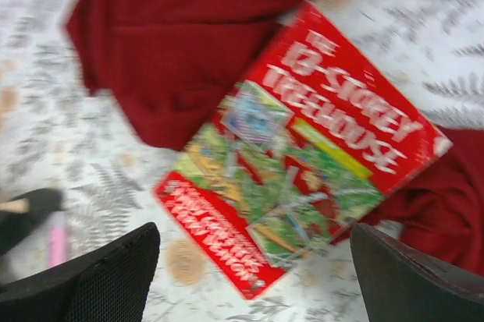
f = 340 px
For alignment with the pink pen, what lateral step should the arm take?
225 mm to the left, roughly.

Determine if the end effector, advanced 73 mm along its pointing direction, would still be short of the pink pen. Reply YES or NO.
YES

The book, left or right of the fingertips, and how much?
For the book: 42 mm to the right.

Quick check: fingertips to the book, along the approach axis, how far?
Still 99 mm.

